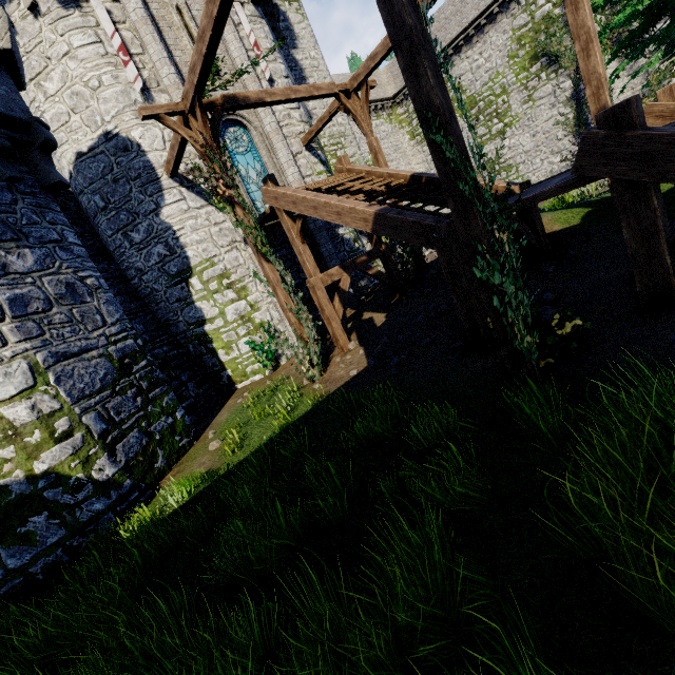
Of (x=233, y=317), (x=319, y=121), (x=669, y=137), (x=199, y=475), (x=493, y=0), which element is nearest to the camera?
(x=669, y=137)

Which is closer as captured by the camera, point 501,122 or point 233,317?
point 233,317

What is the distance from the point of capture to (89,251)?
1214 cm

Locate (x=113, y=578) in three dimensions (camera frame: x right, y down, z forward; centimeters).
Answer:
(-319, 343, 481)

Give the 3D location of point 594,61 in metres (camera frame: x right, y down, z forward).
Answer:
(5.24, -5.62, 6.88)

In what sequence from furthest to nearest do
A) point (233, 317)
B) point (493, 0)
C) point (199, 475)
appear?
point (493, 0), point (233, 317), point (199, 475)

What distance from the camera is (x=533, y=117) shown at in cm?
2620

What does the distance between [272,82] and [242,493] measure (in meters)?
15.3

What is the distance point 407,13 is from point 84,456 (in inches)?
341

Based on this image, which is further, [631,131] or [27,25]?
[27,25]

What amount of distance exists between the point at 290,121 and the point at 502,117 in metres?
22.6

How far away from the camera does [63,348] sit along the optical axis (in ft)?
22.5

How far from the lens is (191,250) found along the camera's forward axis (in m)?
11.7

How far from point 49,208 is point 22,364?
3.94m

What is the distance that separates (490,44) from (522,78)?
3.69 metres

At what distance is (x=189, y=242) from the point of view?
1166 centimetres

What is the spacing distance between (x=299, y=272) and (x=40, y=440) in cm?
971

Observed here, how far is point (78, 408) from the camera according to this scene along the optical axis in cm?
669

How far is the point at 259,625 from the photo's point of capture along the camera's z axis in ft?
10.8

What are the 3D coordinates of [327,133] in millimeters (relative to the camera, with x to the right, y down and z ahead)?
(-568, -11574, 19141)

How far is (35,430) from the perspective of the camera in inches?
241

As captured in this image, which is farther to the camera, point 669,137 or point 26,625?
point 26,625

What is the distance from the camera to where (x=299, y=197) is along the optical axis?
8.96 meters
